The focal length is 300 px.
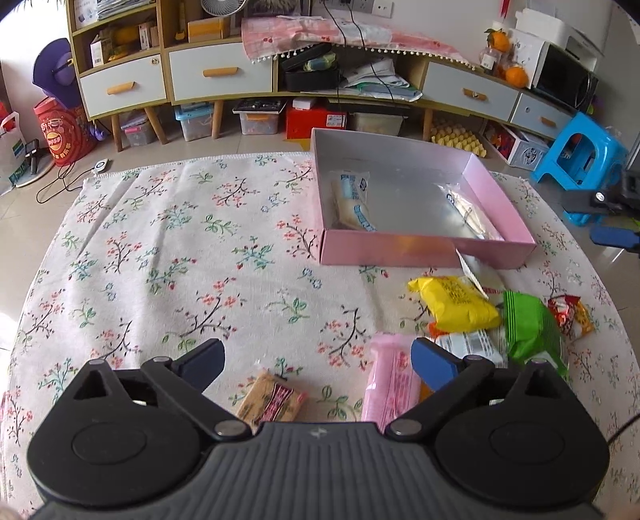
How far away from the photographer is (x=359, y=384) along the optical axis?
0.209 metres

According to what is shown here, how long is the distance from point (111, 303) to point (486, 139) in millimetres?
1681

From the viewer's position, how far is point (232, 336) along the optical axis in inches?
8.92

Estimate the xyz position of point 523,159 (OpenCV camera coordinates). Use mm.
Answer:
(998, -548, 1114)

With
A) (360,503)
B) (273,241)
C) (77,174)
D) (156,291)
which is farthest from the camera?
(77,174)

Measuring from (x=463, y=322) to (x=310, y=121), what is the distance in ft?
3.296

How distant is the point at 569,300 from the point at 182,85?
3.793ft

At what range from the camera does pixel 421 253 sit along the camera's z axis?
0.886 ft

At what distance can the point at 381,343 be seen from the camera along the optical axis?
0.686 ft

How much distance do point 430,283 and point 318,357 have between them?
0.114 metres

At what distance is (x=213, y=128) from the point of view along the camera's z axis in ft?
3.295

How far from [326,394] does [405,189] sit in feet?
0.908

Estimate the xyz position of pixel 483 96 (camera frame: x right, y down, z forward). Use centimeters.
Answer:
(66.9, -71.0, 91.2)

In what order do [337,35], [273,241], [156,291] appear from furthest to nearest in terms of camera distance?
[337,35]
[273,241]
[156,291]

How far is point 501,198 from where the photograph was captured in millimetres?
332

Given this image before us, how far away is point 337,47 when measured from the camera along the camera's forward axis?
866 millimetres

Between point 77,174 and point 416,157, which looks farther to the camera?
point 77,174

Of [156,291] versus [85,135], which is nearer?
[156,291]

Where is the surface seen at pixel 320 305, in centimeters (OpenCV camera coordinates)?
(0.2, 2.8, 25.0)

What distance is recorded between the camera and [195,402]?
0.069 metres

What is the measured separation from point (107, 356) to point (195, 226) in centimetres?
16.1

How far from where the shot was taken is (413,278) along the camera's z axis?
27.9cm

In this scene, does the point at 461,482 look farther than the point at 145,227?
No
